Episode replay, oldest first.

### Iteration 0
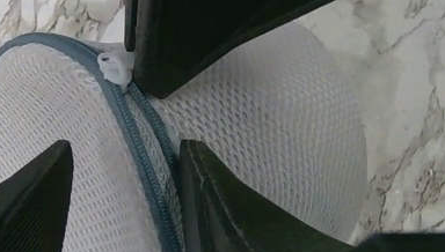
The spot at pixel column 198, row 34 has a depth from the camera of 133mm.
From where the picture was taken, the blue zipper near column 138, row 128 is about 140mm away.
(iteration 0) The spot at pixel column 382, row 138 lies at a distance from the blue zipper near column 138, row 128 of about 234mm.
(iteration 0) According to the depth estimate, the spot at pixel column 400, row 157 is 335mm from the camera.

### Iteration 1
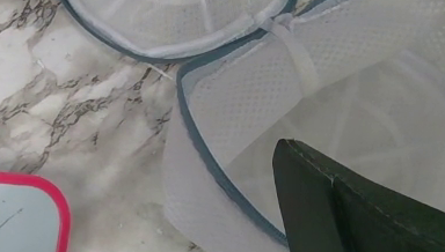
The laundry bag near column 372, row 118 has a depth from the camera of 293mm.
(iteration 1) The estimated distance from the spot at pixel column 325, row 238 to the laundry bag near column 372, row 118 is 188mm.
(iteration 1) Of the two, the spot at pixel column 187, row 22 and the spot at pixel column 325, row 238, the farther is the spot at pixel column 187, row 22.
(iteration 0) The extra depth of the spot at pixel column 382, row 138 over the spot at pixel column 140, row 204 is 195mm.
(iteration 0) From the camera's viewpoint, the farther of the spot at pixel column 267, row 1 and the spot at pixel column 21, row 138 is the spot at pixel column 21, row 138.
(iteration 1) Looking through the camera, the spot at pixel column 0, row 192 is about 242mm away.
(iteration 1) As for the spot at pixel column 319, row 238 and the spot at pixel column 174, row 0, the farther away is the spot at pixel column 174, row 0.
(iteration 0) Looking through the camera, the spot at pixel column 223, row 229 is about 85mm away.
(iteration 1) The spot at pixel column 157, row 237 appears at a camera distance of 302mm.
